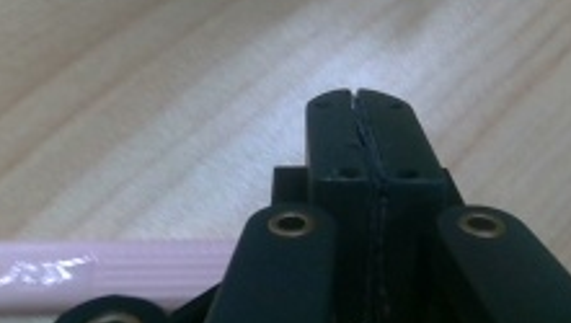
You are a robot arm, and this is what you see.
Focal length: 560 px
(1) Is the point at <463, 42> less than 7.5 centimeters from the camera?
(1) No (2) Yes
Solution: 1
(2) Which is the closer of the two, the pink toothbrush at <14, 272> or the point at <404, 164>?
(1) the point at <404, 164> (2) the pink toothbrush at <14, 272>
Solution: 1
(3) Please estimate how far the pink toothbrush at <14, 272> lies from the point at <275, 130>.
(1) 27.0 centimeters (2) 12.5 centimeters (3) 5.8 centimeters (4) 58.1 centimeters
Solution: 3
(4) nearer the camera? the point at <319, 306> or the point at <29, 321>
(1) the point at <29, 321> (2) the point at <319, 306>
Solution: 2
(5) please estimate depth for the point at <275, 130>
(1) 26.6 centimeters (2) 57.8 centimeters (3) 5.6 centimeters (4) 12.3 centimeters
Solution: 4
(6) how about the point at <419, 16>, is it farther than 30 centimeters from the camera
(1) Yes (2) No
Solution: 2
